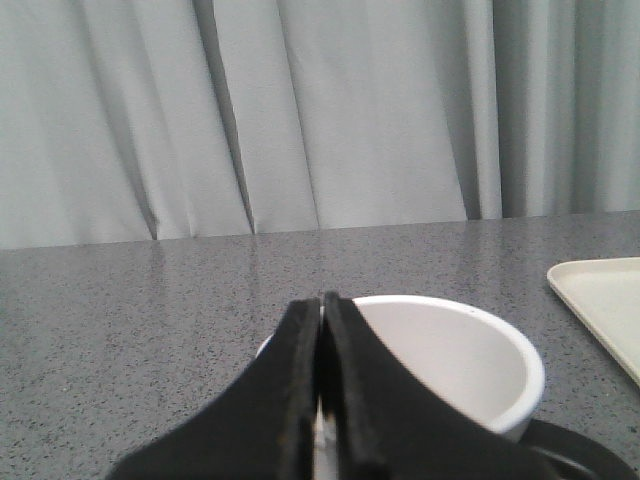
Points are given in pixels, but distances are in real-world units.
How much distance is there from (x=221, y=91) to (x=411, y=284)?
352 mm

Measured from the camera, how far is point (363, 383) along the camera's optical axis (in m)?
0.077

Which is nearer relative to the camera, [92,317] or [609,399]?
[609,399]

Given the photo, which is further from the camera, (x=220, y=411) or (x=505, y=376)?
(x=505, y=376)

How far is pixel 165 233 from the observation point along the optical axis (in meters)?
0.681

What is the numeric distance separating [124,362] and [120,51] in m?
0.421

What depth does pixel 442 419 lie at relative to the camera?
0.067 metres

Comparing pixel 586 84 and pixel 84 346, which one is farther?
pixel 586 84

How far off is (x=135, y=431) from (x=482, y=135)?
19.62 inches

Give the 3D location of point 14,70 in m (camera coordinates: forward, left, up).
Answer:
(0.621, 0.385, 0.185)

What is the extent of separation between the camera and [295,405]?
0.071 metres

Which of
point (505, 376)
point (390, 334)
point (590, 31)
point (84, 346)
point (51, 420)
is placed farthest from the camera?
point (590, 31)

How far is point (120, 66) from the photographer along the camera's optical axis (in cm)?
62.5

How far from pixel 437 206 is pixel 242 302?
0.302 meters

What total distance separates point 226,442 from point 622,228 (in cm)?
58.4

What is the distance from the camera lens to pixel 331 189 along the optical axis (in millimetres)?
647

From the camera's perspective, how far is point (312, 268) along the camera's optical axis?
51.1 centimetres

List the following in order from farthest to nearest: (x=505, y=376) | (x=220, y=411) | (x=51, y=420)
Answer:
(x=51, y=420)
(x=505, y=376)
(x=220, y=411)

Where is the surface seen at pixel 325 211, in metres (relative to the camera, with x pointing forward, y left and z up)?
(0.652, -0.006, 0.008)

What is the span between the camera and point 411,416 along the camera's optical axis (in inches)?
2.66

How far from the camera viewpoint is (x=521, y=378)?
0.157 meters

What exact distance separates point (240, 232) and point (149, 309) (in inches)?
9.01

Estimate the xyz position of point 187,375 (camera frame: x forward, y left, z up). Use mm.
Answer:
(333, 90, -106)
